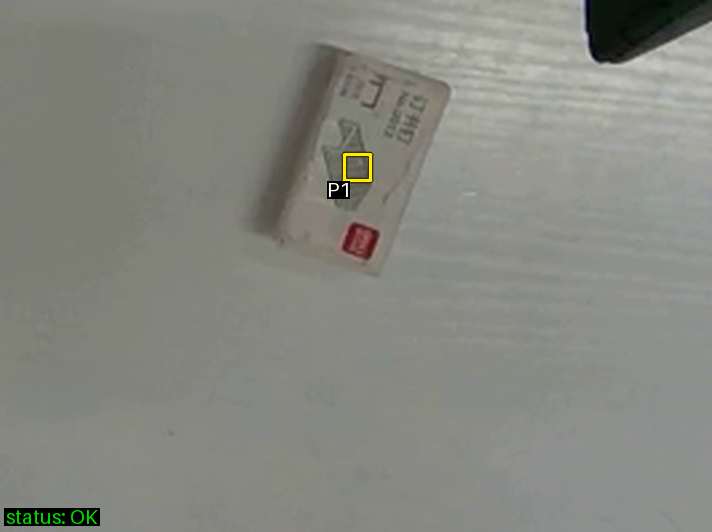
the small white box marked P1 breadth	29 mm
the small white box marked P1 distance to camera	273 mm
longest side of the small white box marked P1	54 mm
